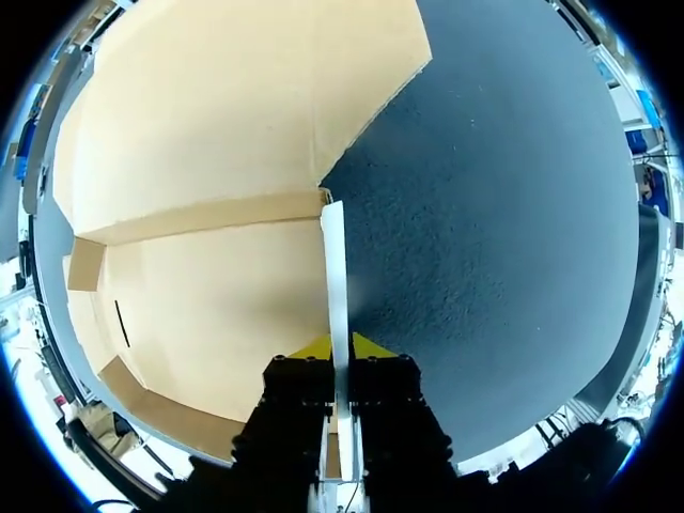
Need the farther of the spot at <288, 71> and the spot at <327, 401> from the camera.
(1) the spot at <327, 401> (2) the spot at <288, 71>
2
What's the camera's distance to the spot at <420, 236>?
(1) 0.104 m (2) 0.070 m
1
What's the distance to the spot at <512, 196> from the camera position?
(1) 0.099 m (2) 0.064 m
1
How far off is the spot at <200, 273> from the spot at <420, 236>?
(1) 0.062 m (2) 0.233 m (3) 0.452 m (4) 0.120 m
4
